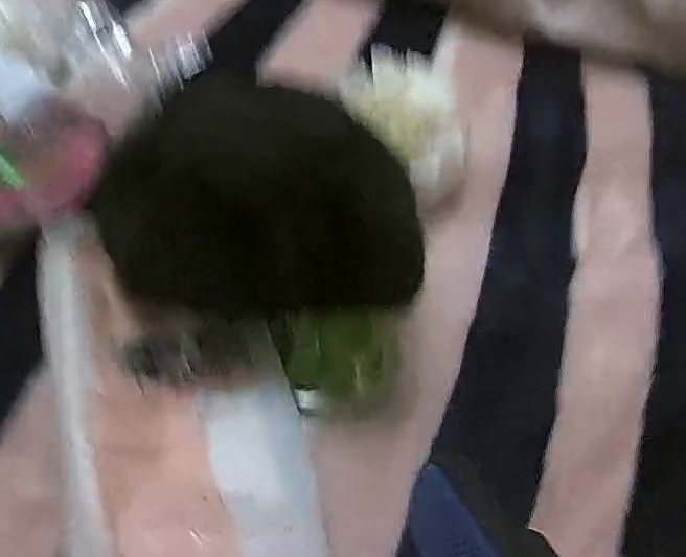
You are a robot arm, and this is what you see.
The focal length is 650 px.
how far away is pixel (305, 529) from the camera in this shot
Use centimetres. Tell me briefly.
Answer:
The depth is 13.2 centimetres.
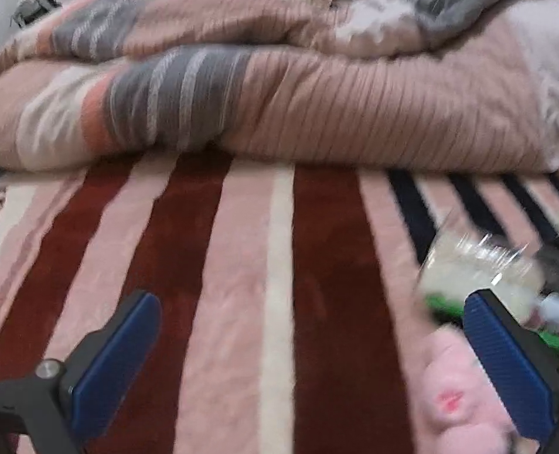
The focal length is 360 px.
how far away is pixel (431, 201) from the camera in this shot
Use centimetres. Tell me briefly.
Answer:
The depth is 36.0 centimetres.
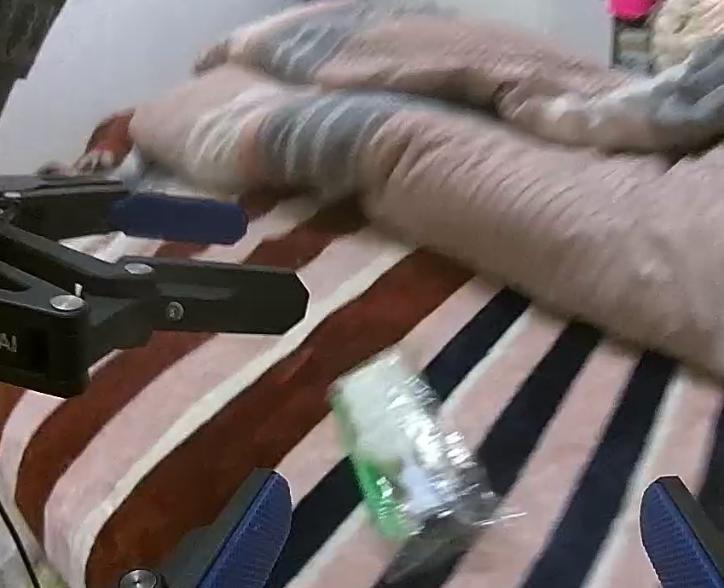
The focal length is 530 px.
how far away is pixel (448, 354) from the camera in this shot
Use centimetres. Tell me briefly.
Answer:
The depth is 40.0 centimetres.
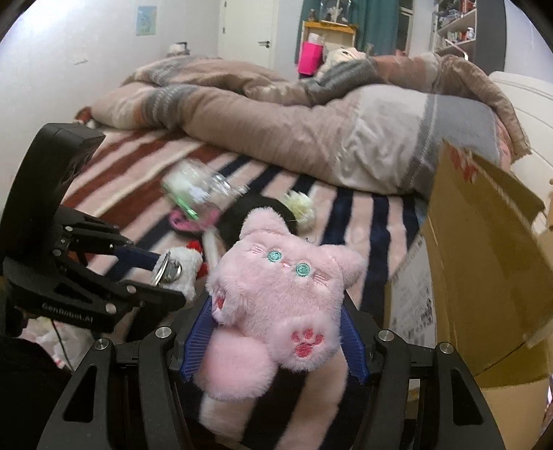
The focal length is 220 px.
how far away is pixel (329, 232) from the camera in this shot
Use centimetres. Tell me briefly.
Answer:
The depth is 29.8 centimetres.
